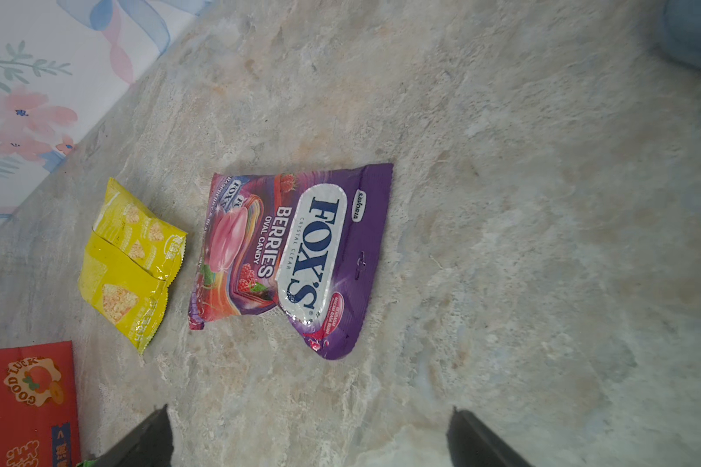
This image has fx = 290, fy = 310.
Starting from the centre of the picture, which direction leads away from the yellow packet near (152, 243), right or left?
right
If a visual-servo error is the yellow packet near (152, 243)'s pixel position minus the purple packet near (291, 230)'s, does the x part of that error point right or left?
left
